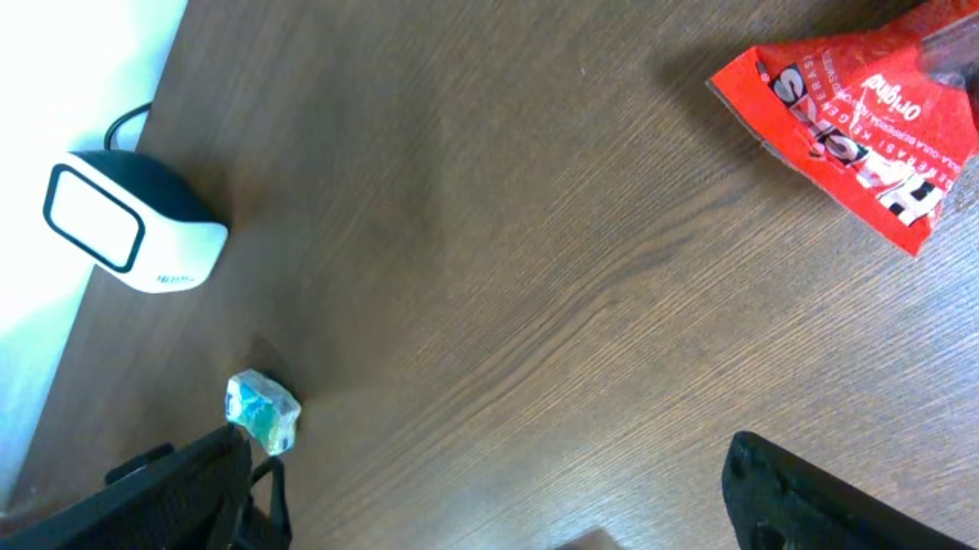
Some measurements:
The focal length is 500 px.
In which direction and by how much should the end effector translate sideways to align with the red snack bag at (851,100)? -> right 154 millimetres
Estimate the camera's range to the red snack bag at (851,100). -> about 208 millimetres
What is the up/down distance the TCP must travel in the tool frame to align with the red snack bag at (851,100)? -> up 52 millimetres
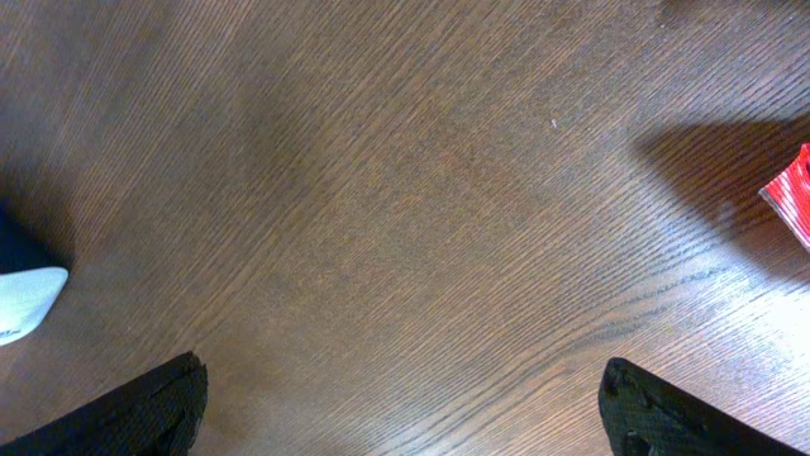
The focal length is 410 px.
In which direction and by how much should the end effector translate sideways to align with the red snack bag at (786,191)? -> right 145 millimetres
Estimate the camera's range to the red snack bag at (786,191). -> about 153 millimetres
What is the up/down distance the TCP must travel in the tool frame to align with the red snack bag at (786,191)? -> up 19 millimetres
